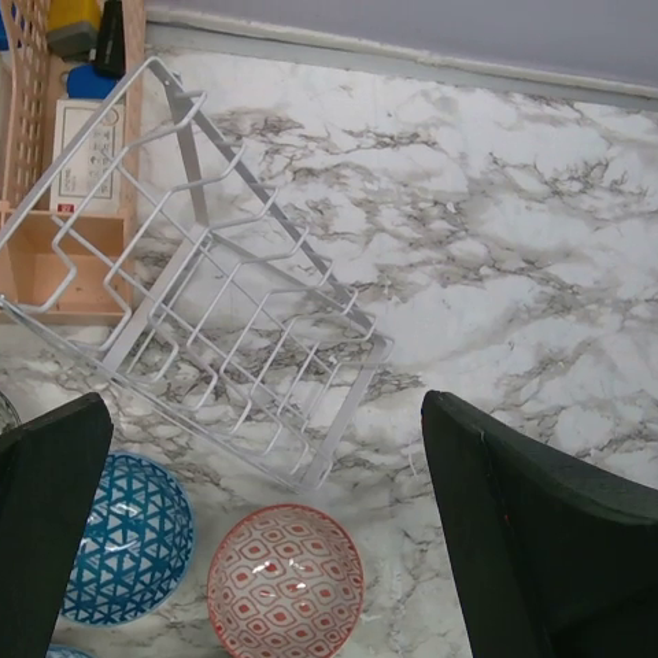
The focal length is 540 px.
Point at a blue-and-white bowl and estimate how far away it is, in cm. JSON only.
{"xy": [132, 561], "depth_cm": 41.3}
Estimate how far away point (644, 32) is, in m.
0.566
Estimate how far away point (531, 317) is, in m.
0.544
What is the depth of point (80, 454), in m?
0.128
